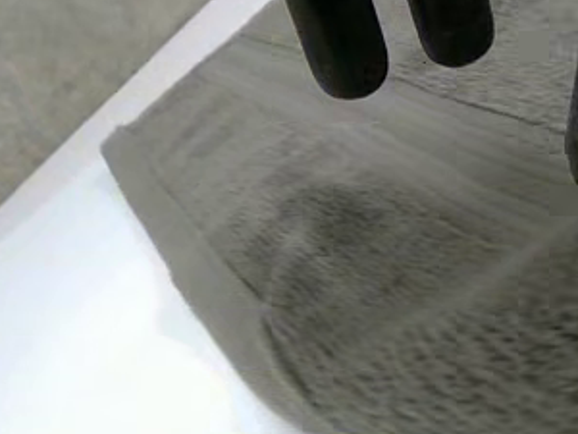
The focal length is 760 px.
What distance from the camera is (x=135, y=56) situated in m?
0.651

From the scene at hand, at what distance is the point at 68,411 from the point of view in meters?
0.301

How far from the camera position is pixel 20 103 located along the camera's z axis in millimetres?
632

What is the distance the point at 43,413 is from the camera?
1.032 ft

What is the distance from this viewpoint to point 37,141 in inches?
25.32

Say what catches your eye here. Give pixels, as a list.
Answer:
- towel [550, 328]

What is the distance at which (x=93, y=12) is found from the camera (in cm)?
63.2
